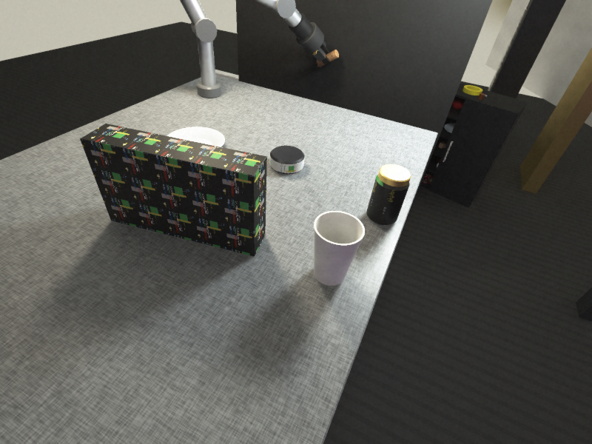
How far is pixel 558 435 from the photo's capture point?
1286mm

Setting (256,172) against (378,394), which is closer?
(256,172)

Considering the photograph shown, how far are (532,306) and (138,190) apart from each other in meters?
1.974

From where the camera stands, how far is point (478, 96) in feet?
6.815

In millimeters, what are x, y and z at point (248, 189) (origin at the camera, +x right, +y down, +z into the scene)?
(-72, -50, 502)

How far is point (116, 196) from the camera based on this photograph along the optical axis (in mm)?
590

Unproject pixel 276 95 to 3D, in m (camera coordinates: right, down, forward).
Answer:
(-0.070, -0.450, 1.184)

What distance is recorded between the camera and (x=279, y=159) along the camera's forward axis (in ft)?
2.586

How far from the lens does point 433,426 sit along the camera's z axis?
1.275 metres

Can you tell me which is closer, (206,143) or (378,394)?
(206,143)

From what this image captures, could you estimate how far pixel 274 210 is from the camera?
0.699 meters

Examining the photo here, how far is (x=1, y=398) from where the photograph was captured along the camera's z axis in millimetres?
397

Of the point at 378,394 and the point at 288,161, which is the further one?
the point at 378,394

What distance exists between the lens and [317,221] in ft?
1.721

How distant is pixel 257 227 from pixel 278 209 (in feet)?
0.470

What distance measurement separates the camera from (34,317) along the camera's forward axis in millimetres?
478

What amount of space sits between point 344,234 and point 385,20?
92.8 cm

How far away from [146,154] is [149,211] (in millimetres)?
122

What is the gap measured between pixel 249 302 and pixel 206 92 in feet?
2.716

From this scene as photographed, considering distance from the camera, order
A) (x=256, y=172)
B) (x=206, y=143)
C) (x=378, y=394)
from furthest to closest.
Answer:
(x=378, y=394), (x=206, y=143), (x=256, y=172)

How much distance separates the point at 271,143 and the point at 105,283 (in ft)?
1.808

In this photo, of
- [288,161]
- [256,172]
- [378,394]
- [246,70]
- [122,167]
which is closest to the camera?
[256,172]

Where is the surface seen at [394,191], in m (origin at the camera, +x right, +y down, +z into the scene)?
(0.184, -0.058, 0.628)
